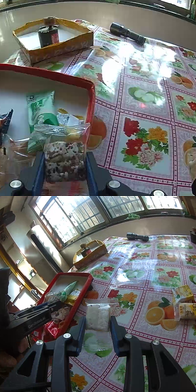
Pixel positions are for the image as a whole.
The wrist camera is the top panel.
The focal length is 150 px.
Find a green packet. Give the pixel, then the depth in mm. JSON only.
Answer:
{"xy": [41, 110], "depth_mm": 180}

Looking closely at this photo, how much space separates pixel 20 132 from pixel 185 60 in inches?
23.82

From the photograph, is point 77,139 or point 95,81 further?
point 95,81

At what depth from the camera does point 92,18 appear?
3.791 feet

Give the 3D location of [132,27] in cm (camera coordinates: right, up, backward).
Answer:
(32.3, 60.4, -116.8)

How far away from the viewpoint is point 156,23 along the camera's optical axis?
1.109 m

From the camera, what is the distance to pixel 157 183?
189 mm

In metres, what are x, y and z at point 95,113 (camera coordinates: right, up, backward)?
(-0.004, -0.027, -0.263)

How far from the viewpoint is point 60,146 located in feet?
0.380

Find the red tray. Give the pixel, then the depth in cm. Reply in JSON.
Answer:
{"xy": [43, 74], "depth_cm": 25.3}

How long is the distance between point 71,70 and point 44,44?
0.139 metres

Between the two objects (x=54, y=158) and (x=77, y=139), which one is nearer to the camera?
(x=54, y=158)

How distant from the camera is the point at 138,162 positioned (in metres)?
0.213

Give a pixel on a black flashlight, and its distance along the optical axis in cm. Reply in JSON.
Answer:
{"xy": [127, 33], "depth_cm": 56.6}

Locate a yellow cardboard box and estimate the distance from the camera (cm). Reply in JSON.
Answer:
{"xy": [57, 47], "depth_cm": 33.7}

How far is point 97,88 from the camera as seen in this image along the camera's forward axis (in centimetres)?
30.6

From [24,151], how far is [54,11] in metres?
1.306

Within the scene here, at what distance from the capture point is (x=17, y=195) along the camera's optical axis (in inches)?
2.28

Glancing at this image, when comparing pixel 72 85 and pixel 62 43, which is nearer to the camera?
pixel 72 85

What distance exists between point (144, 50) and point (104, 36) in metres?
0.153

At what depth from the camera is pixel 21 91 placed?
23.6cm
